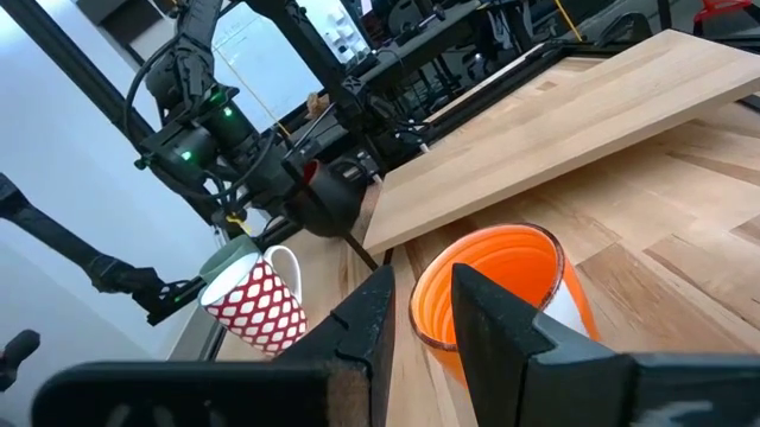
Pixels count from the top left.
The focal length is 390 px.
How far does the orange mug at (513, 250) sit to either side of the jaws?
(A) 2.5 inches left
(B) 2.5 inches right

(B)

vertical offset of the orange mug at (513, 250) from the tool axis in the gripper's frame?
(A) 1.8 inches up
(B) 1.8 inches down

(B)

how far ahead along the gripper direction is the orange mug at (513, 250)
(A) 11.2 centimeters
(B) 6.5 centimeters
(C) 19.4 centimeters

(A)

